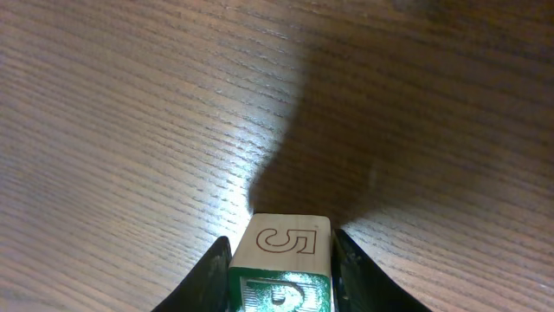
Question: depth from camera for the cube at (280, 268)
Answer: The image puts the cube at (280, 268) at a depth of 0.077 m.

Question: lateral offset of the cube at (280, 268) from the end effector's fingertips.
Answer: The left/right gap between the gripper fingers and the cube at (280, 268) measures 0.002 m right.

